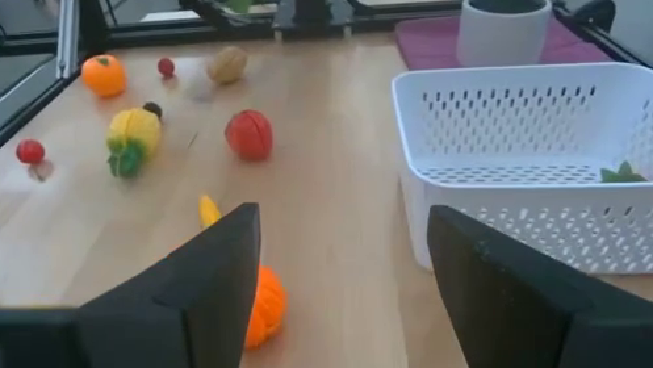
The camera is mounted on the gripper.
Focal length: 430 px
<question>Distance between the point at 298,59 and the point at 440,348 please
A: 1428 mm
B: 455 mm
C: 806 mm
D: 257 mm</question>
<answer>B: 455 mm</answer>
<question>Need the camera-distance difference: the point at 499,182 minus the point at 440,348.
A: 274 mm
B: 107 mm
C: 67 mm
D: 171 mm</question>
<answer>B: 107 mm</answer>
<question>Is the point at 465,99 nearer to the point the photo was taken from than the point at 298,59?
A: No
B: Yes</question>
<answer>B: Yes</answer>
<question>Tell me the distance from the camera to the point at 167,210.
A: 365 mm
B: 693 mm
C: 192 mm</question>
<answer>A: 365 mm</answer>
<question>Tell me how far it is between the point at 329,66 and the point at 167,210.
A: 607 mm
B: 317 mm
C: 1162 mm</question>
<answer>B: 317 mm</answer>
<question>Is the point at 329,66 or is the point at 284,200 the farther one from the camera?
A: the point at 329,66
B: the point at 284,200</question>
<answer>A: the point at 329,66</answer>
